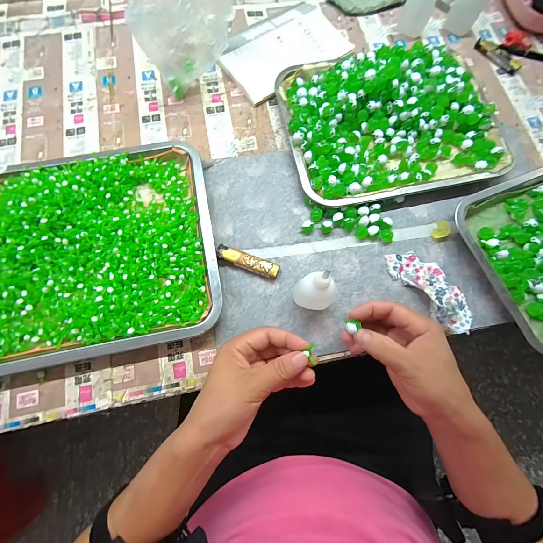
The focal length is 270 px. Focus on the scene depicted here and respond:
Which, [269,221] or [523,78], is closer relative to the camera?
[269,221]

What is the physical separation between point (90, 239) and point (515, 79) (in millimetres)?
667

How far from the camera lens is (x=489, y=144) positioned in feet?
1.24

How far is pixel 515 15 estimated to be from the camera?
17.81 inches

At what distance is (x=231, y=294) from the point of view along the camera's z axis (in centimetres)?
32.8

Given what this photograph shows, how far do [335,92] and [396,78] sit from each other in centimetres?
8.2

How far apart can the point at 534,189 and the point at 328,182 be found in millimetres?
283

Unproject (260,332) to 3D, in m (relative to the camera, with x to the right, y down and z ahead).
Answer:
(-0.011, 0.060, 0.267)

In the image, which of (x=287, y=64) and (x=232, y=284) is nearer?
(x=232, y=284)

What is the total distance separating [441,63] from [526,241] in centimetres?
27.6

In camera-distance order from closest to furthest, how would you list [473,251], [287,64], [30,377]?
[30,377], [473,251], [287,64]

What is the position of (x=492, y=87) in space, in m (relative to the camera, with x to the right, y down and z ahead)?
(0.347, -0.289, 0.423)

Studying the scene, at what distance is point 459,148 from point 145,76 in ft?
1.59

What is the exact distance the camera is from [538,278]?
32.2cm

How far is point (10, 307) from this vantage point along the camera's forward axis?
30.8cm

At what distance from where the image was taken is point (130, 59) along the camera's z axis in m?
0.43

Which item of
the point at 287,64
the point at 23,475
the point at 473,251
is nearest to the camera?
the point at 473,251

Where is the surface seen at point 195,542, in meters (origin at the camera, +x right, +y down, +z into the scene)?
(-0.069, 0.246, 0.245)

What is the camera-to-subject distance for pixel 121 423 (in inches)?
37.00

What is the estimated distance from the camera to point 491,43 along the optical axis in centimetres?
43.2

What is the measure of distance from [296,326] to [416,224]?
0.21 meters

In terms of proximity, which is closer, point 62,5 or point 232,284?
point 232,284

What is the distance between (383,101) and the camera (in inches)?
15.04
